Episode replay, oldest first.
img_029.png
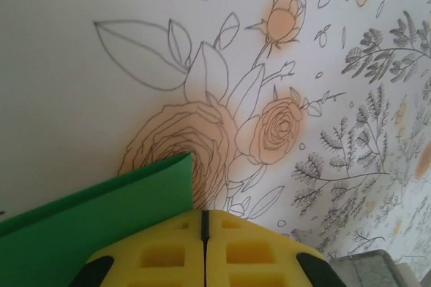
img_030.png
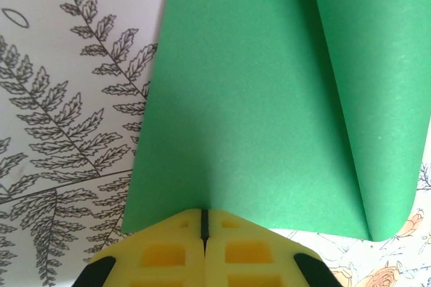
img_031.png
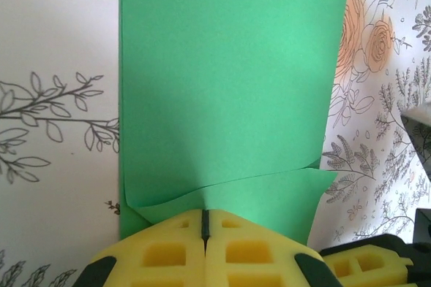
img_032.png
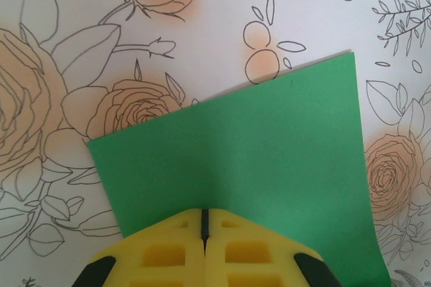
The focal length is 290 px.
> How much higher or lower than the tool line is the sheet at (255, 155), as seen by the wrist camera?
up 19 millimetres
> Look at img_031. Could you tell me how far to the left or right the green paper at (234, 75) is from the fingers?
right 9 millimetres
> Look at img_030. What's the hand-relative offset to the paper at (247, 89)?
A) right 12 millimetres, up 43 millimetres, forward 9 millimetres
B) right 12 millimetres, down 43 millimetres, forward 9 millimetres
A
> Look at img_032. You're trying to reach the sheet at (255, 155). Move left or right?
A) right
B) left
A
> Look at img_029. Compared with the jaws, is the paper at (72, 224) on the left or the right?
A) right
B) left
B
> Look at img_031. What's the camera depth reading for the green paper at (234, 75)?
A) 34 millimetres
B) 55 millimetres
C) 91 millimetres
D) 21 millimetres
C
